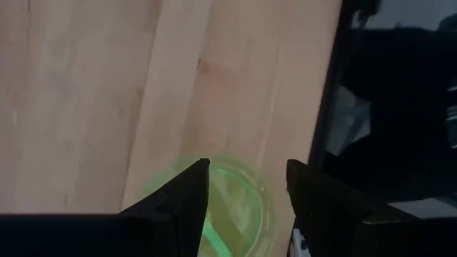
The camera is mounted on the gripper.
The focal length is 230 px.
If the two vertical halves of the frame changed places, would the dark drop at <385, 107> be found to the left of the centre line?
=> yes
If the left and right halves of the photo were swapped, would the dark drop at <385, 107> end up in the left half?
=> yes
